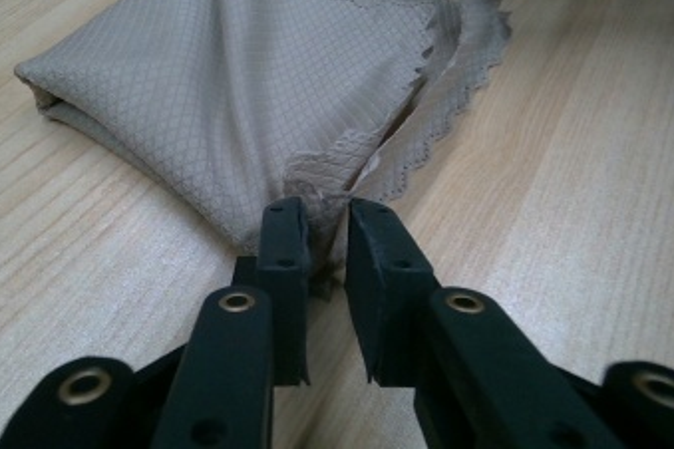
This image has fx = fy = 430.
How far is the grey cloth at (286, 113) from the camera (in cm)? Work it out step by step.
True size: about 12.7 cm
Edge pixels: (42, 113), (456, 113)
Size in pixels = 456 - 42 = 414 px
Depth = focal length * true size / size in pixels = 430 * 12.7 / 414 = 13.2 cm
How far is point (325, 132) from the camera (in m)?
0.120
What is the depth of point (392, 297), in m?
0.072
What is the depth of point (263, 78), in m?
0.131
